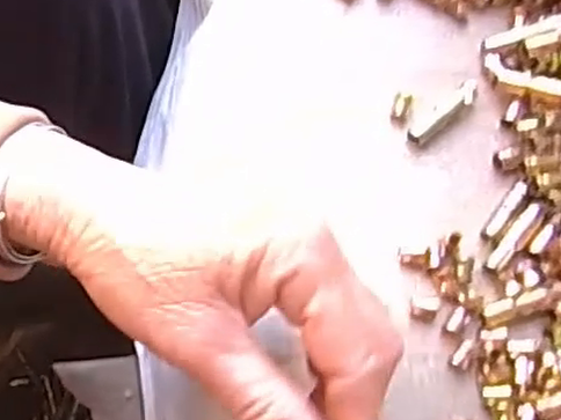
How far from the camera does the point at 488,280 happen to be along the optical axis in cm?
34.9

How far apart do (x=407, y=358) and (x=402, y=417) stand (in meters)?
0.025

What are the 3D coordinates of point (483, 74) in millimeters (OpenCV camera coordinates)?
(94, -64, 385)

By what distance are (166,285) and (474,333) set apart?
15.7 centimetres

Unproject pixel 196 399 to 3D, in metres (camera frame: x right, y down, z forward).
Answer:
(-0.038, 0.086, 0.341)

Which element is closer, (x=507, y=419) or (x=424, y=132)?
(x=507, y=419)

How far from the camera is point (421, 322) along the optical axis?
34.2 cm

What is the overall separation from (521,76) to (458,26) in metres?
0.042

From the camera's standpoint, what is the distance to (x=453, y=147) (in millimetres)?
373

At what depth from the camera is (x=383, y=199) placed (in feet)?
1.180

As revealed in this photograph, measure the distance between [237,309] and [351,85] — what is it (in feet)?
0.556

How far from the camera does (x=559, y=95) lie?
0.367 m

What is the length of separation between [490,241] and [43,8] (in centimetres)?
23.3

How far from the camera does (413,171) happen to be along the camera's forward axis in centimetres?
36.7

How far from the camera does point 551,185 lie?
0.356 metres

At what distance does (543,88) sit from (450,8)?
61 millimetres

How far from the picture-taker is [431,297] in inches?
13.51

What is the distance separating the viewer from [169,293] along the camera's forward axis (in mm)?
238

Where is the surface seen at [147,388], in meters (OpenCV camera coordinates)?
(-0.065, 0.088, 0.367)
